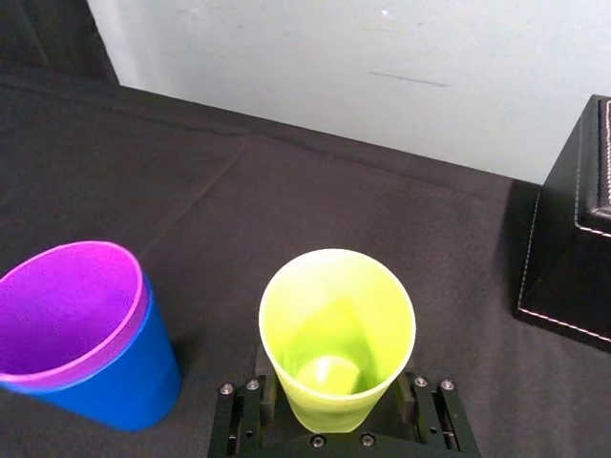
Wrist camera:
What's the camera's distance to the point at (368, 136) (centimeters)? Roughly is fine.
Around 69 centimeters.

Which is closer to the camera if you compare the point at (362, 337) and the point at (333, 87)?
It looks like the point at (362, 337) is nearer.

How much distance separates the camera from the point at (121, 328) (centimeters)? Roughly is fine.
About 14 centimeters from the camera.

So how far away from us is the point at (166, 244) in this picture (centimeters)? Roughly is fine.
29 centimeters from the camera.

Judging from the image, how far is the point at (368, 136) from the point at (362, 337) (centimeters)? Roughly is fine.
My estimate is 56 centimeters.

